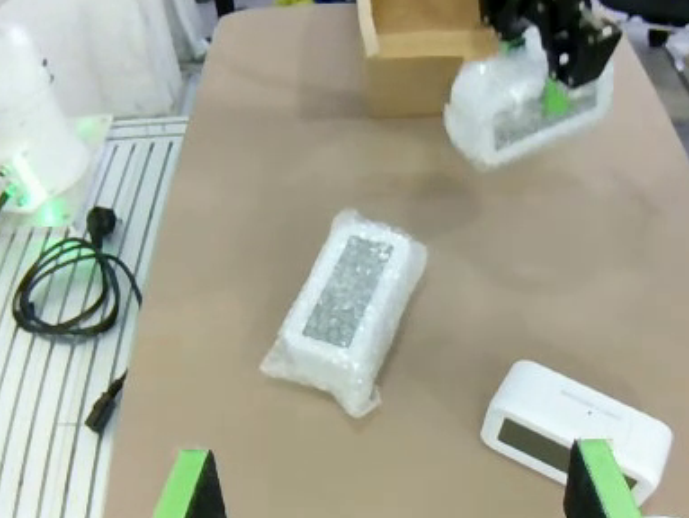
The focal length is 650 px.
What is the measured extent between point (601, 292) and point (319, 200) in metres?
0.299

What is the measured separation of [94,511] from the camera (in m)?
0.614

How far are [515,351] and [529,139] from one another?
0.183 m

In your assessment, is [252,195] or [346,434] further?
[252,195]

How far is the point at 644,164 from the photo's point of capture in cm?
69.5

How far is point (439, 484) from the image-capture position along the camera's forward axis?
0.485 meters

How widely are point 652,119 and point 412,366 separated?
0.458m

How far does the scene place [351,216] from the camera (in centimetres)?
58.9

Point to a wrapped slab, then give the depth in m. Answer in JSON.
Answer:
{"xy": [348, 301], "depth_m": 0.531}

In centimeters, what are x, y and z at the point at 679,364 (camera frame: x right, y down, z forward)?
(29.9, 9.4, 53.2)

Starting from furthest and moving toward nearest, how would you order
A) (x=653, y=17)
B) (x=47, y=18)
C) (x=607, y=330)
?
(x=653, y=17)
(x=47, y=18)
(x=607, y=330)

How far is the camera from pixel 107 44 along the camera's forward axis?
74.38 inches

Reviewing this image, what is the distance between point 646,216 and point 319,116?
1.286ft

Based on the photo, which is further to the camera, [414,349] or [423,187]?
[423,187]

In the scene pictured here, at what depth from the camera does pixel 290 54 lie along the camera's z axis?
2.821 feet

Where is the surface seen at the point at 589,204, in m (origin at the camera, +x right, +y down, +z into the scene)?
(0.257, -0.059, 0.660)

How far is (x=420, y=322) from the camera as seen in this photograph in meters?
0.580

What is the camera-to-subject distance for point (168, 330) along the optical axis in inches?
23.27
